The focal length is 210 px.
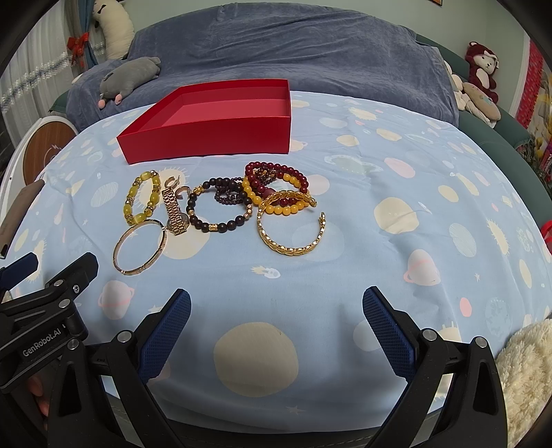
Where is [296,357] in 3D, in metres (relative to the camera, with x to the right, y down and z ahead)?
(0.012, 0.079, 0.119)

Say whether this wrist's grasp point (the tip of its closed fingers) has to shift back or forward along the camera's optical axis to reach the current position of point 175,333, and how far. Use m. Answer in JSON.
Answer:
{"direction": "back", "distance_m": 0.041}

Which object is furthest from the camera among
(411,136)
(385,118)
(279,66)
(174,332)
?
(279,66)

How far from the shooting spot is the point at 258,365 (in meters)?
0.115

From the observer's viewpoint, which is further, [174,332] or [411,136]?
[411,136]

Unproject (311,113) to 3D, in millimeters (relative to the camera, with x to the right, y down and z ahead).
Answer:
(64, -221, 352)

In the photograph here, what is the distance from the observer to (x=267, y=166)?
0.224 meters

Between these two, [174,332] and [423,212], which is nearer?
[174,332]

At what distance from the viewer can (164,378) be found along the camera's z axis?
103 millimetres

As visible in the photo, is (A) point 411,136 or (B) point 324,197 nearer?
(B) point 324,197

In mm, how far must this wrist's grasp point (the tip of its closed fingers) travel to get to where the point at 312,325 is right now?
34

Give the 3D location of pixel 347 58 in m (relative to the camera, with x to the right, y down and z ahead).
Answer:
(0.403, -1.000, 0.879)

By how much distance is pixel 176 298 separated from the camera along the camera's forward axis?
0.314ft

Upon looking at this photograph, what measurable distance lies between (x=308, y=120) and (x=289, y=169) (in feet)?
0.551

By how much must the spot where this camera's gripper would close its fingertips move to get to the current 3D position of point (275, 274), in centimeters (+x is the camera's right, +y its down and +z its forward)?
(-0.3, -0.5, 2.6)

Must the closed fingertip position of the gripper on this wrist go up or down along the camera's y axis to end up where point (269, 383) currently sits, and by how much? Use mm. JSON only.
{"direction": "down", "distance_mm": 56}

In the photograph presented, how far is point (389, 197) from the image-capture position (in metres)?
0.204

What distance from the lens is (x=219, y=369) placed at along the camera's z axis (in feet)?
0.367

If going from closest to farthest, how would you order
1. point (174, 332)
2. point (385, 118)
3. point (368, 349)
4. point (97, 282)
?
point (174, 332)
point (368, 349)
point (97, 282)
point (385, 118)

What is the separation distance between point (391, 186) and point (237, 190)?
171 millimetres

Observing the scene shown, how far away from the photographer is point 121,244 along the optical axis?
0.169 metres

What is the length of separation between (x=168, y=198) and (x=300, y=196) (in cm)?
13.3

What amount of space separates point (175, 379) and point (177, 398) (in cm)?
1.4

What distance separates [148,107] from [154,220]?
48.2 centimetres

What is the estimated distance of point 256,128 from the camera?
22.4cm

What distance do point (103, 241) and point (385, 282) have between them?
0.269 m

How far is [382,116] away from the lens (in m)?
0.378
